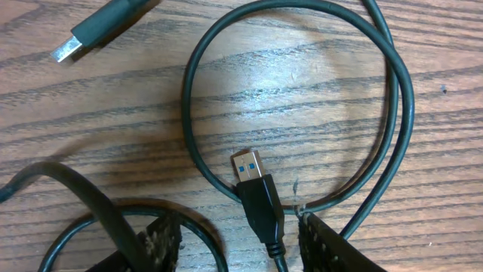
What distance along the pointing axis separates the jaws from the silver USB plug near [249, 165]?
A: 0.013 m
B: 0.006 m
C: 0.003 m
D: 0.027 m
D
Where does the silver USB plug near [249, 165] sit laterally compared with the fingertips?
0.004 m to the right.
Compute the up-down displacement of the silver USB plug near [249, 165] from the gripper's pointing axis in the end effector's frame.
0.009 m up.
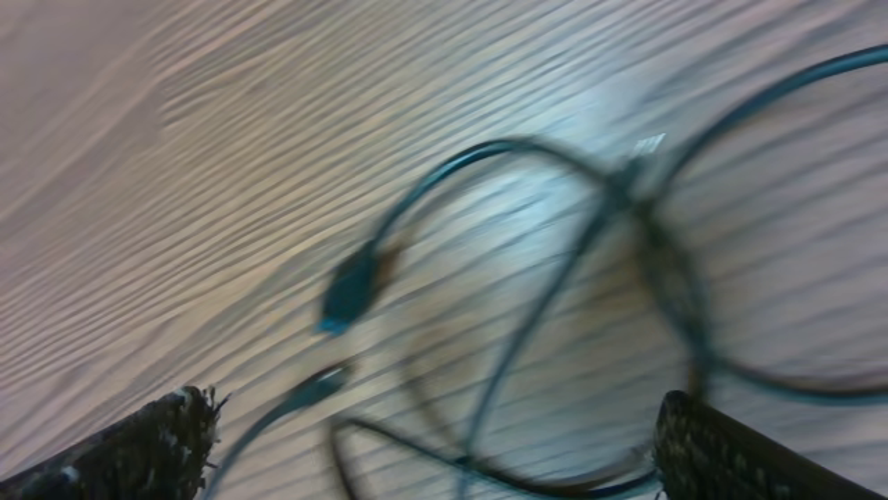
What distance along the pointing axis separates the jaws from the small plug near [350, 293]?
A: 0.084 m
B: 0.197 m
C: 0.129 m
A
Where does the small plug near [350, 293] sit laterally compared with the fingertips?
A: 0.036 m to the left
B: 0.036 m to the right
A
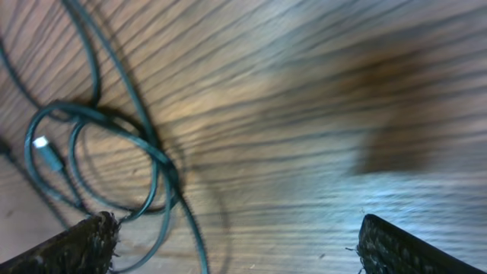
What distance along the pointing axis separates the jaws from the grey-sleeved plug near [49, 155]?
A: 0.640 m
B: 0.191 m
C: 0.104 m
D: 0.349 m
C
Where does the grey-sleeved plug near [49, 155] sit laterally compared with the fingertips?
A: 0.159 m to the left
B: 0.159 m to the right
A
